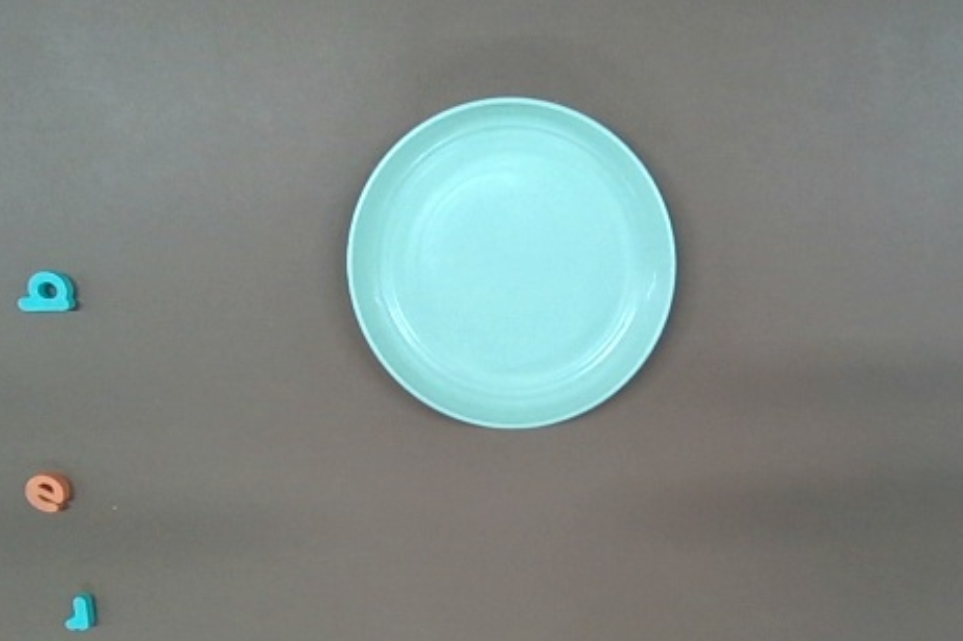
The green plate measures 198mm across.
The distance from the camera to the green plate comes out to 509mm.
